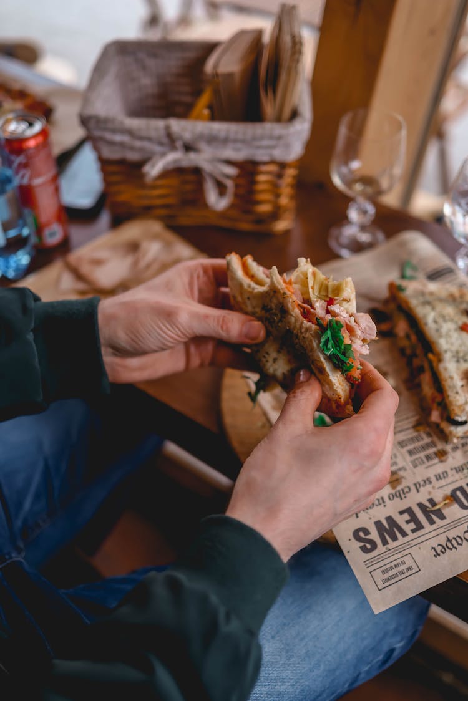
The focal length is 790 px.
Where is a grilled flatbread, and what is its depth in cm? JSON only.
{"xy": [304, 326], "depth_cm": 64.0}
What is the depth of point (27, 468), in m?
0.759
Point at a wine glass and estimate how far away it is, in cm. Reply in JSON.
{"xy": [365, 174], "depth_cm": 90.2}
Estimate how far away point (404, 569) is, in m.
0.636
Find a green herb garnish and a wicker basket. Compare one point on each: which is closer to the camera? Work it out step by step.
Green herb garnish: pixel (336, 345), depth ≈ 62.6 cm
Wicker basket: pixel (186, 146), depth ≈ 85.4 cm
Depths: 62.6 < 85.4
Closer to the camera: green herb garnish
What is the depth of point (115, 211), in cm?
93.7
